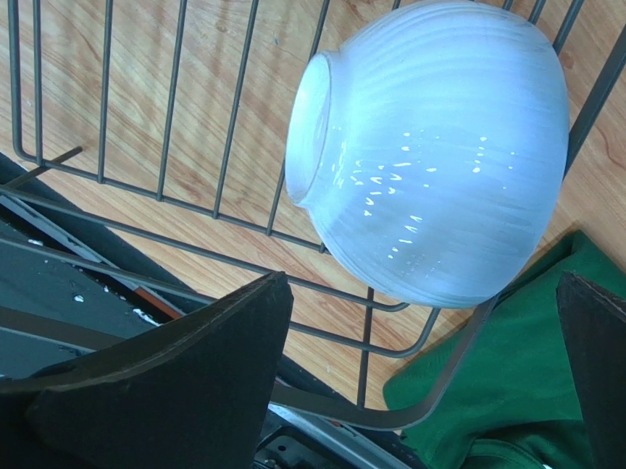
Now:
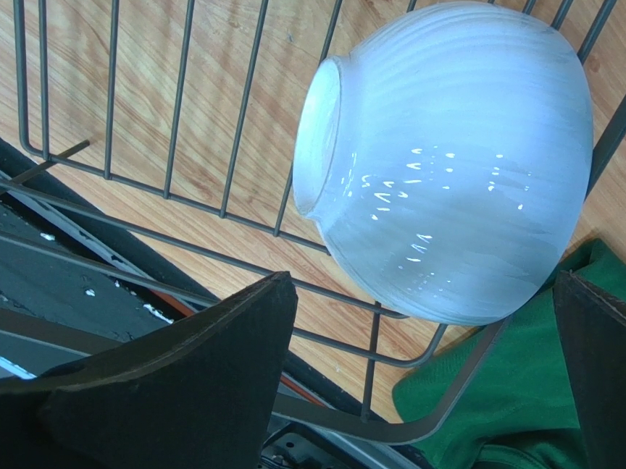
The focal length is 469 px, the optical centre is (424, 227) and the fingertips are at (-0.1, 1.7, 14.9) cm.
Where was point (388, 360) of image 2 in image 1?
[379, 349]
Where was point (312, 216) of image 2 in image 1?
[304, 204]
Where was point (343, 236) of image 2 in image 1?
[336, 221]
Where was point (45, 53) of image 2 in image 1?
[39, 63]
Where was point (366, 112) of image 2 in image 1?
[355, 102]
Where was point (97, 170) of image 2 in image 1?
[90, 174]
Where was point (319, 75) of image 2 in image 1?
[309, 72]
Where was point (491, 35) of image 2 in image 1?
[472, 27]
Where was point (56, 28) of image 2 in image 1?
[46, 35]
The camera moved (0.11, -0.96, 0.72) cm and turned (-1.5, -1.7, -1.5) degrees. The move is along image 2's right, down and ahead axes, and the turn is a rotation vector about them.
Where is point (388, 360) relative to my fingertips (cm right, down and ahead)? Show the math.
Same point in image 1: (379, 349)
Lens distortion: small
With the camera's turn undone = (379, 349) rotated by (1.5, 1.7, 1.5) degrees = (390, 335)
Shift in y = 335 − 360 = -25 px
Pixels from centre = 335 − 227 = 108 px
Depth = (focal length × move down − pixels from centre × move ahead) / shift = (469 × (-0.96) − 108 × 0.72) / (-25) = (-450.24 − 77.76) / (-25) = -528 / (-25) = 21.1 cm
Right of the camera = (x − centre x) × depth / focal length = (388 − 424) × 21.1 / 469 = -1.6 cm
Down from the camera = (y − centre y) × depth / focal length = (360 − 227) × 21.1 / 469 = 6.0 cm
From the fingertips = (right, down, depth) − fingertips = (-1.6, 6.0, 21.1) − (-0.1, 1.7, 14.9) = (-1.5, 4.3, 6.2) cm
Is that point where the fingertips would close? no
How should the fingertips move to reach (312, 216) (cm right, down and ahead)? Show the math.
Same point in image 1: (304, 204)
Lens distortion: small
With the camera's turn undone = (304, 204) rotated by (1.5, 1.7, 1.5) degrees = (319, 189)
Shift in y = 189 − 216 = -27 px
Pixels from centre = 189 − 227 = -38 px
Depth = (focal length × move down − pixels from centre × move ahead) / shift = (469 × (-0.96) − (-38) × 0.72) / (-27) = (-450.24 − (-27.36)) / (-27) = -422.88 / (-27) = 15.7 cm
Right of the camera = (x − centre x) × depth / focal length = (312 − 424) × 15.7 / 469 = -3.7 cm
Down from the camera = (y − centre y) × depth / focal length = (216 − 227) × 15.7 / 469 = -0.4 cm
From the fingertips = (right, down, depth) − fingertips = (-3.7, -0.4, 15.7) − (-0.1, 1.7, 14.9) = (-3.6, -2.1, 0.8) cm
Is that point where the fingertips would close? no
